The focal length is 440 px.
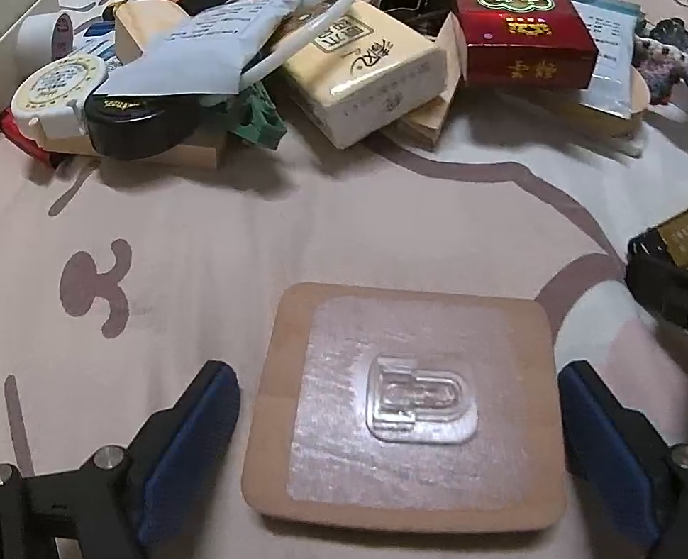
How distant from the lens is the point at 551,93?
0.164 m

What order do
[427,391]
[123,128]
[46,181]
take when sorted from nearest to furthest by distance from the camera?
[427,391]
[123,128]
[46,181]

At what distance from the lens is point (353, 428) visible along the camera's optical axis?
95mm

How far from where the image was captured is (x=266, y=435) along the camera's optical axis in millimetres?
95

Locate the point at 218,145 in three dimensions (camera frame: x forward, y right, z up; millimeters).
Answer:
(160, -50, 51)

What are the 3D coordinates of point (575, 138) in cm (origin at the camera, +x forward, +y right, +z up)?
(17.1, 10.5, 6.4)

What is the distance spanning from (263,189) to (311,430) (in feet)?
0.304

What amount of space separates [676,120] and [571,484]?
0.230 meters

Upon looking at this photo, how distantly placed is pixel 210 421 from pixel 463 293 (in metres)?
0.081

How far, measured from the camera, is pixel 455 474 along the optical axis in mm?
87

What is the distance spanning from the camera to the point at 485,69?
150mm

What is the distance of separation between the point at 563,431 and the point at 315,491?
65mm

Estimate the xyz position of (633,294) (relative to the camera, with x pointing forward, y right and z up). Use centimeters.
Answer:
(12.5, 9.8, -0.7)

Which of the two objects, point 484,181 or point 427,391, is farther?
point 484,181

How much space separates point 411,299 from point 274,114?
0.262ft

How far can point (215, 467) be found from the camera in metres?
0.100

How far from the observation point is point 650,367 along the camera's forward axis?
0.110 meters

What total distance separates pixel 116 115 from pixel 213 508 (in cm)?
13.4

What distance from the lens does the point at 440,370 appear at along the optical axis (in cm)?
10.2

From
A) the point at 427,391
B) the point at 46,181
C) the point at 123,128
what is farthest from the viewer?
the point at 46,181

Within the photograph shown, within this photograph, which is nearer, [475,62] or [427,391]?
[427,391]

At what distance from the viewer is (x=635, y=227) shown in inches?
5.63

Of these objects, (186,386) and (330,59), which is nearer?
(186,386)
